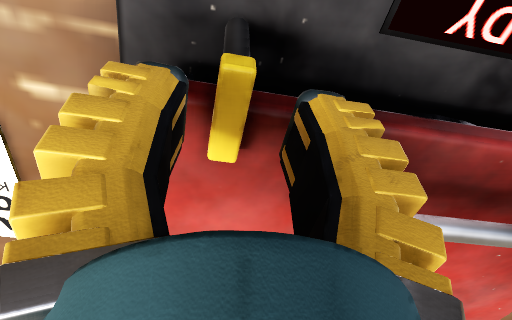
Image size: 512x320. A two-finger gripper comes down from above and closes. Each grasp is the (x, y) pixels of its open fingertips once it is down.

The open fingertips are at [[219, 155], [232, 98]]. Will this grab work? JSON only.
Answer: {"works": false, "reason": "finger_hits_object"}

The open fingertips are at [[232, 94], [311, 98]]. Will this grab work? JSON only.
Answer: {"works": false, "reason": "finger_hits_object"}

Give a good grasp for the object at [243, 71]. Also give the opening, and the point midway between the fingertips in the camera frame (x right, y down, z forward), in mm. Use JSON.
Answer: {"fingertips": [[187, 99], [270, 112]], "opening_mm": 37, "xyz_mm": [-12, -24, 152]}

